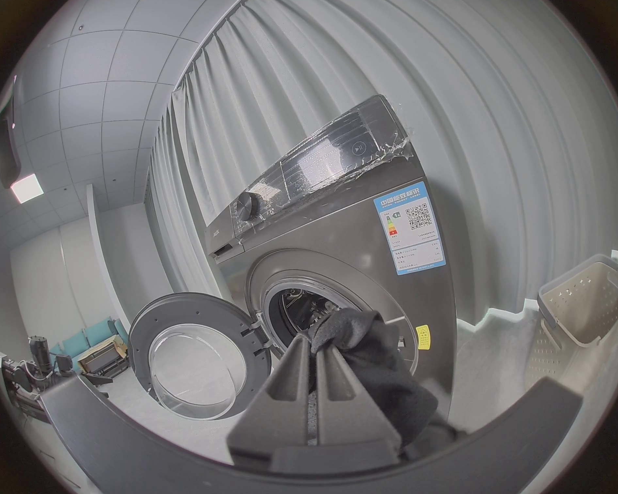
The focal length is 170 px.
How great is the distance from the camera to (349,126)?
193 mm

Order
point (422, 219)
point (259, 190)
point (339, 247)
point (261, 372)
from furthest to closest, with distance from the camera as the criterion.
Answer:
point (261, 372) → point (259, 190) → point (339, 247) → point (422, 219)

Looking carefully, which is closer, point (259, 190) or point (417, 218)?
point (417, 218)

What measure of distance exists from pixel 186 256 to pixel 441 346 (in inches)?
76.92

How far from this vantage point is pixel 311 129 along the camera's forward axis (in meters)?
0.731

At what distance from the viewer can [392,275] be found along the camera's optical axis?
8.95 inches

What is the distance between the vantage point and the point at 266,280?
41.1 centimetres

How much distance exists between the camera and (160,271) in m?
3.171

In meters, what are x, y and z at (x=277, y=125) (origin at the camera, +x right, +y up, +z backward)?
(-0.165, 0.639, -0.766)

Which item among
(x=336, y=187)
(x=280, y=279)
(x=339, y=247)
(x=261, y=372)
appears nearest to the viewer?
(x=336, y=187)

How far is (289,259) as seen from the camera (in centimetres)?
34.1

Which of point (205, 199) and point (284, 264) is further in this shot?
point (205, 199)

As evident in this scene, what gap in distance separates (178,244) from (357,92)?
1972 mm

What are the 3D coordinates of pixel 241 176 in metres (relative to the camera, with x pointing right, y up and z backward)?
(-0.436, 0.456, -1.007)

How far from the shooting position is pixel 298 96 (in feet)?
2.290

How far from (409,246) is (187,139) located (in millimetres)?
1859

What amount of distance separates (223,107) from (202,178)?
60.5 centimetres

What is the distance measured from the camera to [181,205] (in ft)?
4.301

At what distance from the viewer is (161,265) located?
10.580 ft

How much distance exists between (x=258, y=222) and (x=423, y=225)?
27.9 centimetres

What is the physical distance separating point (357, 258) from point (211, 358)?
50.2cm

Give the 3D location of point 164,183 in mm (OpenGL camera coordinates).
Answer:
(-1586, 698, -1441)

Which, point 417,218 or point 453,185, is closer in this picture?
point 417,218
